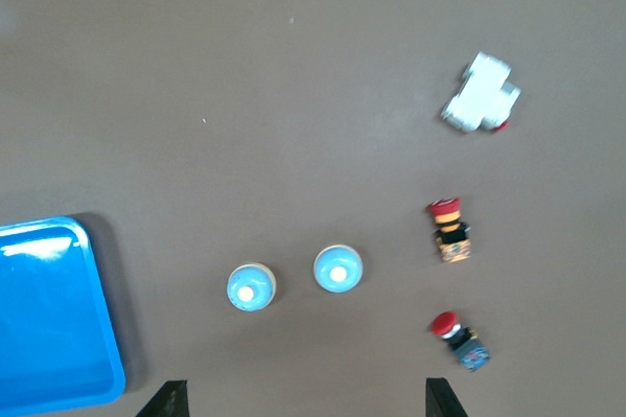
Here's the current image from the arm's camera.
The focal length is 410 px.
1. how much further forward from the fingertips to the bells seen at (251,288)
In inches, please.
About 13.6 in along the axis.
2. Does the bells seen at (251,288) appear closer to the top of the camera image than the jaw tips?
Yes.
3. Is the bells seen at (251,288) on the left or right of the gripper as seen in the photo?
left
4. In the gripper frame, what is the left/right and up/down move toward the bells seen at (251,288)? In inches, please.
It's 3.5 in left and 1.7 in down in the gripper's frame.
